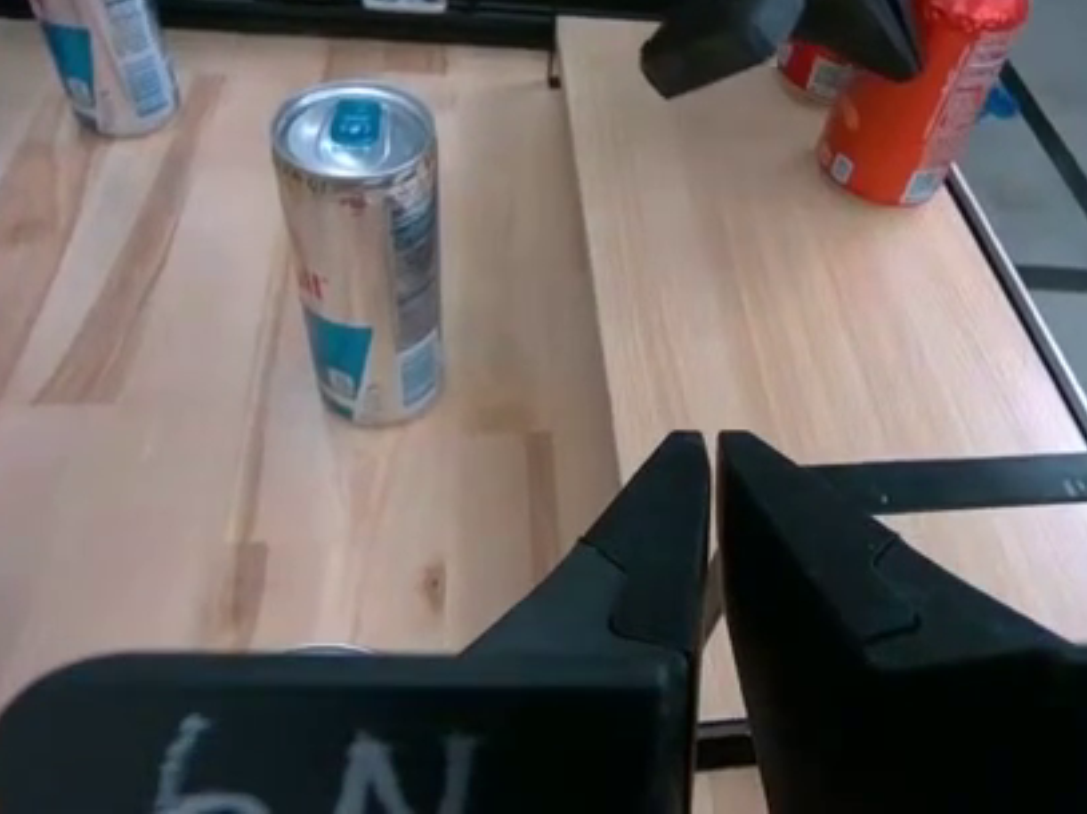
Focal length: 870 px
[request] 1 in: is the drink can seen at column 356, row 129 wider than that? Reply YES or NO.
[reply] YES
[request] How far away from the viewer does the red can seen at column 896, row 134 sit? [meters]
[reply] Roughly 0.409 m
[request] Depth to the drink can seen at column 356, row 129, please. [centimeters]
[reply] Roughly 28.1 cm
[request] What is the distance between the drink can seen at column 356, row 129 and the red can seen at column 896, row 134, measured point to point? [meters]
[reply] Roughly 0.250 m
